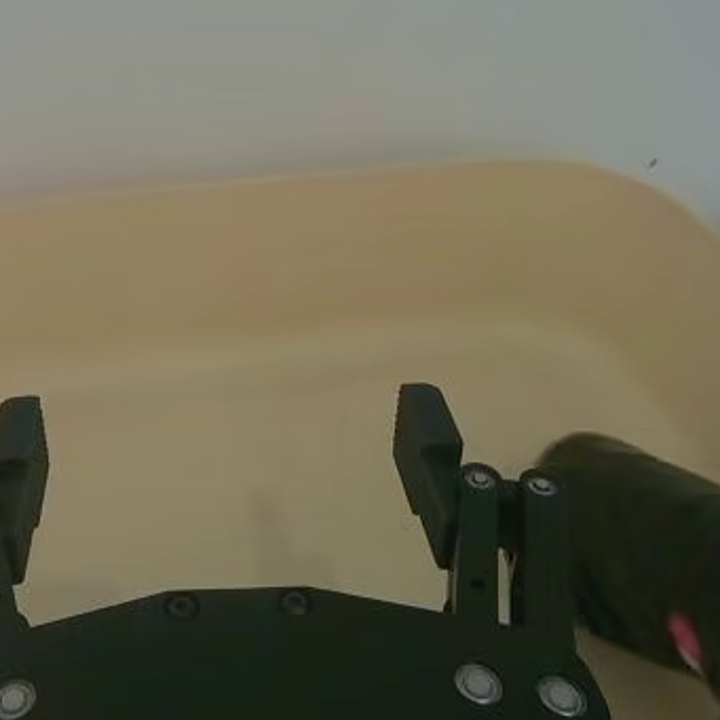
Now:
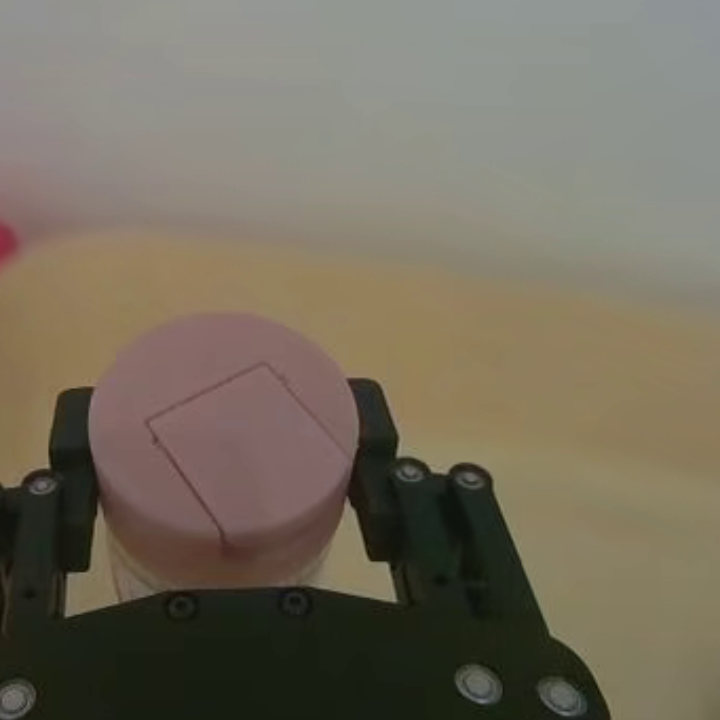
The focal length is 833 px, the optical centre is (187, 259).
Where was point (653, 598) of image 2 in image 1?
[364, 432]
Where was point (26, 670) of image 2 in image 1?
on the gripper
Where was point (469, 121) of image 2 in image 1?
[91, 48]
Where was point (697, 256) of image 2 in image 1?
[328, 125]
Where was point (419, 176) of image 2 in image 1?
[66, 113]
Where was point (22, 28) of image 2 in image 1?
out of view
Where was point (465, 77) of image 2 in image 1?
[71, 7]
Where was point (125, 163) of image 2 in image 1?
out of view
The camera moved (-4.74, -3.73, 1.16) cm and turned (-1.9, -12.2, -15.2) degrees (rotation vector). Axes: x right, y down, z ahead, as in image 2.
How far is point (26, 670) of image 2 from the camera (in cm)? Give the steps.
Match in image 1: it moves with the camera, so can't triangulate
Depth ≈ 10.5 cm
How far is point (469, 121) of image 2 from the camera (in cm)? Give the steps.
Match in image 1: (91, 48)
Lens distortion: small
Without the rotation = (91, 48) rotated by (1.9, 12.2, 15.2) degrees = (330, 23)
Shift in x = 330 − 469 = -139 px
Pixels from centre = 330 − 187 = 143 px
Depth = (focal length × move right − pixels from centre × move ahead) / shift = (833 × (-4.74) − 143 × 1.16) / (-139) = (-3948.42 − 165.88) / (-139) = -4114.3 / (-139) = 29.6 cm
